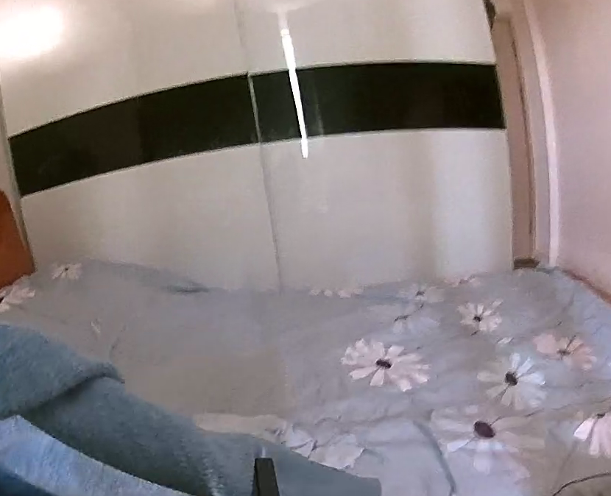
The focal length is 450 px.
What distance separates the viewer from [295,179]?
5.863 ft

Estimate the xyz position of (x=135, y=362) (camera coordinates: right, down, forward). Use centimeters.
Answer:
(-44.2, 29.1, 108.9)

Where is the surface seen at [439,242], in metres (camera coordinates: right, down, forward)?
(0.569, -0.042, 1.863)

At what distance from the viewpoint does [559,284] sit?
4.441 feet

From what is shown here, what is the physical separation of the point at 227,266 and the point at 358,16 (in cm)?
118.8

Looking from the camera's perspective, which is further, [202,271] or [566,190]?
[566,190]

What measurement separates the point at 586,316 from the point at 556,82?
2.558 metres

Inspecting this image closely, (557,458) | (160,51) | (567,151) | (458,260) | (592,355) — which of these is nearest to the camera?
(557,458)

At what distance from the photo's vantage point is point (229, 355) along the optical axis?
1.113m

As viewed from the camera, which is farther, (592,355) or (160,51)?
(160,51)

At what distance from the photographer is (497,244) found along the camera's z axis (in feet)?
6.149

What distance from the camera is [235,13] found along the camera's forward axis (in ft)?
5.386

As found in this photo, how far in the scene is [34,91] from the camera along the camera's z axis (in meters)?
1.641

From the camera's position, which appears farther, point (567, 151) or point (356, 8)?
point (567, 151)

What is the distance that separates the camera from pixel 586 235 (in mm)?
2836

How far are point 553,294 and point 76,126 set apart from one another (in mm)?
1872

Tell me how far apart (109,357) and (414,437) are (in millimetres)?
801

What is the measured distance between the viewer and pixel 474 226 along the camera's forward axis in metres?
1.856

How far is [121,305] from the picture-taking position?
1.280 meters

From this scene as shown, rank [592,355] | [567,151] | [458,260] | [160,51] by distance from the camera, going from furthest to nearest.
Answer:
1. [567,151]
2. [458,260]
3. [160,51]
4. [592,355]

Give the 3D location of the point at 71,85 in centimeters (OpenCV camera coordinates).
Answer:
(-93.6, -74.4, 164.9)

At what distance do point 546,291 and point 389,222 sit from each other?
0.721 metres

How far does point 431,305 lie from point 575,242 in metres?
2.414
